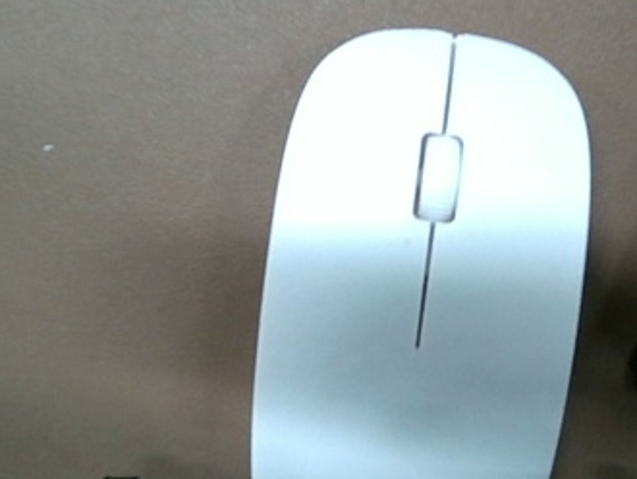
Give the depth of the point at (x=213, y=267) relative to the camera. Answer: 15.9 centimeters
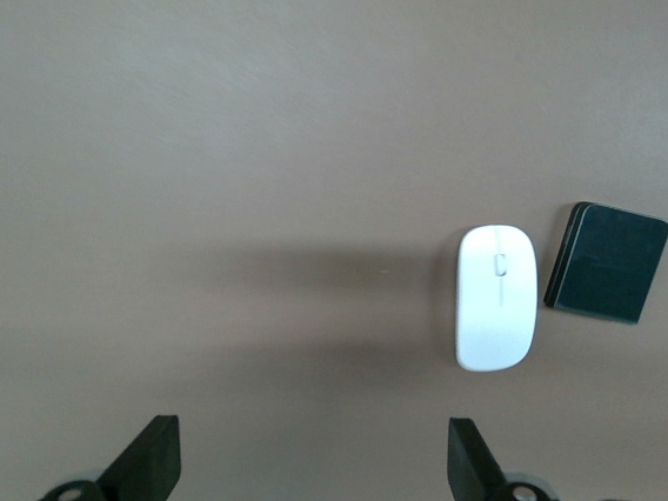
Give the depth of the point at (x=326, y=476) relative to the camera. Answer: 36.7 centimeters
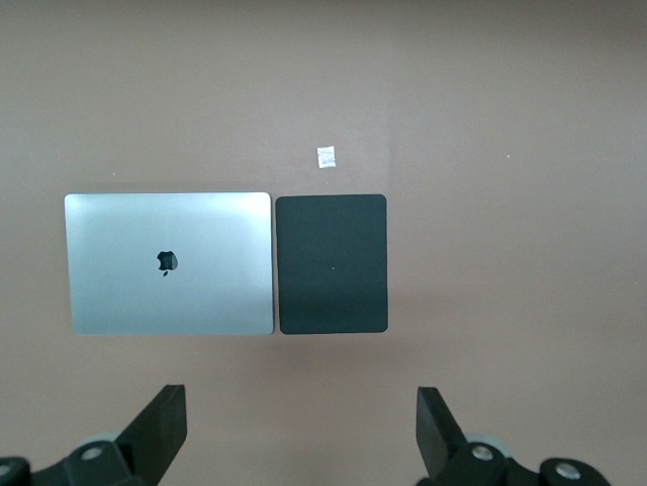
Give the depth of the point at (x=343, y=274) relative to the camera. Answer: 58.1 centimeters
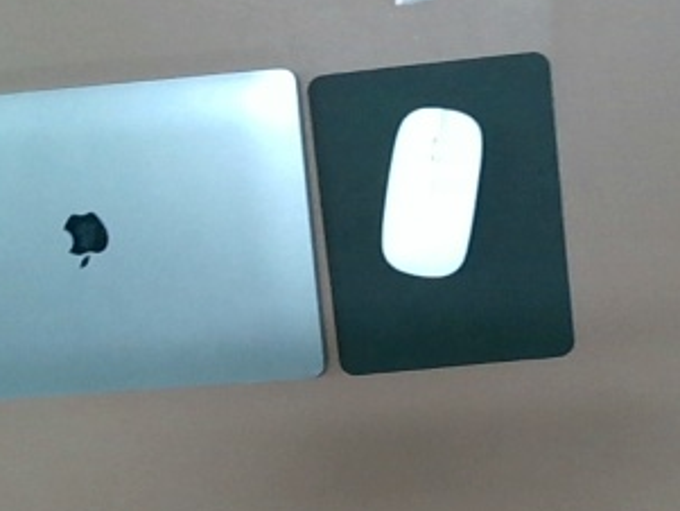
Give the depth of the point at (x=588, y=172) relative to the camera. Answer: 57.1 centimeters
